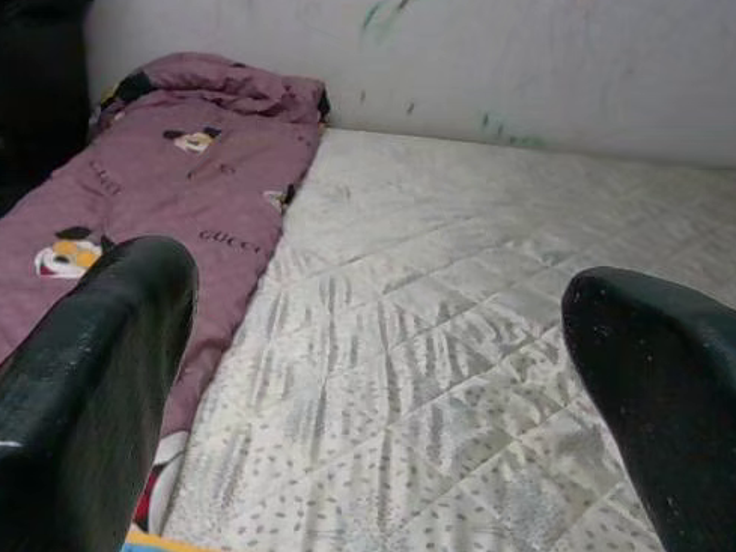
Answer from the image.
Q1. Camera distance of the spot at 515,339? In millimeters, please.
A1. 797 mm

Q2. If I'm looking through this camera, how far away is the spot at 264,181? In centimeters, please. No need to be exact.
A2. 106 cm

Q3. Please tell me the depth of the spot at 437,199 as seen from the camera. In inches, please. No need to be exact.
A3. 45 in

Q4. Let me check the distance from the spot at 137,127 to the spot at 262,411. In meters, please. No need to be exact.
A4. 0.82 m

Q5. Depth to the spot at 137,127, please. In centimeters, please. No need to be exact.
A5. 122 cm

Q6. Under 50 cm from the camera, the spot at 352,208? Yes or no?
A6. no

